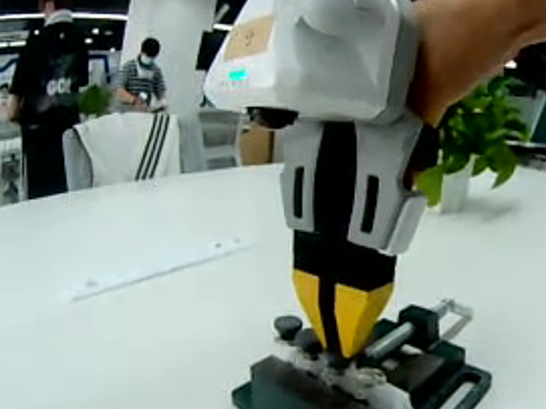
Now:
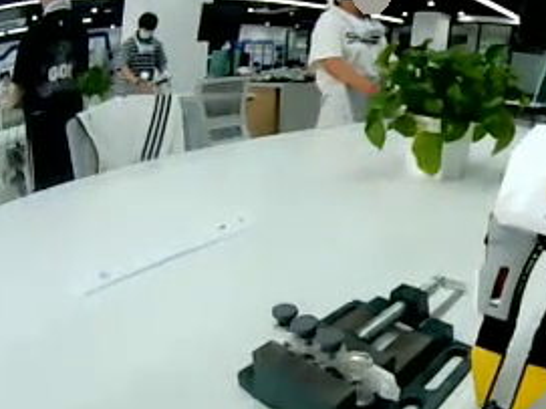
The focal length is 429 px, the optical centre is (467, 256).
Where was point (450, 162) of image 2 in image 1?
[450, 194]
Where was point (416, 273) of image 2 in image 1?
[419, 298]
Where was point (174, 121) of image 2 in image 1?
[171, 143]
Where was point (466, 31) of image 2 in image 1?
hidden
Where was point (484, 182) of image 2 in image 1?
[484, 216]
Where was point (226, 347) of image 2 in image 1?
[219, 361]
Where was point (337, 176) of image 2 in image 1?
hidden
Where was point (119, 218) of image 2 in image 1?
[113, 231]
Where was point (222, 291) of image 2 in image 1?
[217, 308]
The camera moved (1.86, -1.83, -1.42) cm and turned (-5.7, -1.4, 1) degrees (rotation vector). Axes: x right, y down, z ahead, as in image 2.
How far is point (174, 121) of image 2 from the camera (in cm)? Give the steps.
In image 1: (171, 143)
Lens distortion: too large to triangulate
Depth by eye ~ 94.8 cm
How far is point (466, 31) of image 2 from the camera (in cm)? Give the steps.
In image 1: hidden, so can't triangulate
Depth by eye ~ 540.2 cm
